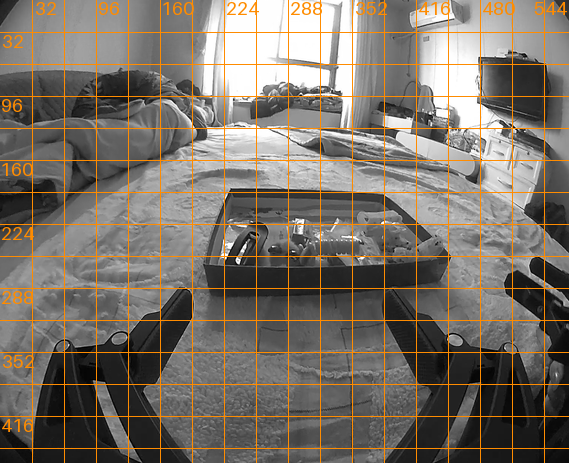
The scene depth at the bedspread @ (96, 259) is 254 mm.
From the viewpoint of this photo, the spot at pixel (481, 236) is 380 mm away.
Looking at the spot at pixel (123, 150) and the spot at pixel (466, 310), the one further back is the spot at pixel (123, 150).
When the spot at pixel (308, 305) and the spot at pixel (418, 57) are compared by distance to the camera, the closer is the spot at pixel (308, 305).
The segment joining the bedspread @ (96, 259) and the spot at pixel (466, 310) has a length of 489 mm.
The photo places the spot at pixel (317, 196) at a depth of 428 mm.
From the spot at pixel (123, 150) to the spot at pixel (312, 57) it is 3361 mm.
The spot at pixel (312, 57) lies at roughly 2779 mm from the camera.
